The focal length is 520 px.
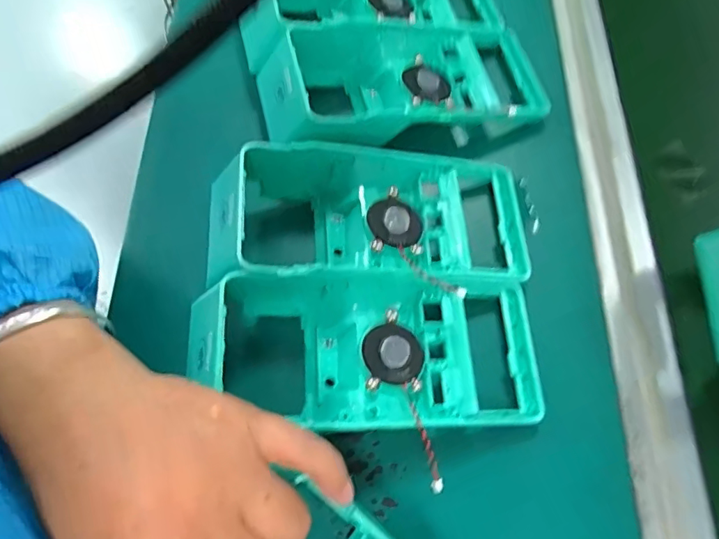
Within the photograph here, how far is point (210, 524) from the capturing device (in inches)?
7.52

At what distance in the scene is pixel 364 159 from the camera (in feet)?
1.029

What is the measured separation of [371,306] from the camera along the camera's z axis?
29.0 centimetres

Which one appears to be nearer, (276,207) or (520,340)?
(520,340)

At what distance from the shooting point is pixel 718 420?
0.942ft

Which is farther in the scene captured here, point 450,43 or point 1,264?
point 450,43

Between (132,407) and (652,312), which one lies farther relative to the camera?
(652,312)

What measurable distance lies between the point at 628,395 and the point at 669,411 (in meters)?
0.023

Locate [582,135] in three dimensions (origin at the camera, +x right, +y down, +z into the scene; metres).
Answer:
(0.152, -0.091, 0.351)

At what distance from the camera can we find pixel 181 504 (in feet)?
0.620

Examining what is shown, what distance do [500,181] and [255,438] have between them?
0.219 m

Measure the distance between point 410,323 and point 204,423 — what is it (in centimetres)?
13.0

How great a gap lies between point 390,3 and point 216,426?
1.046 feet

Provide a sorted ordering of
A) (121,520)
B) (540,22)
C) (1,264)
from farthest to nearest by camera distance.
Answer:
(540,22) > (1,264) > (121,520)

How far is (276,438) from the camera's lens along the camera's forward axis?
0.208 meters

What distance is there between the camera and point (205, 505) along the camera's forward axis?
7.52 inches

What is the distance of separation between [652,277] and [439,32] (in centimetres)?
21.6

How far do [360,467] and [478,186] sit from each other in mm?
189

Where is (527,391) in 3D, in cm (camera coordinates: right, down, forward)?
(9.1, 6.6, 28.1)

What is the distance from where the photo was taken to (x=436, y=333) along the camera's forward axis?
28.6 cm

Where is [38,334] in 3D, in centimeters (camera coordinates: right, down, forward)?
(-13.6, 2.8, 21.9)

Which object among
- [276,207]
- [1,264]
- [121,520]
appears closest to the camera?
[121,520]

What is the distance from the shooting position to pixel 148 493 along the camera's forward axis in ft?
0.622
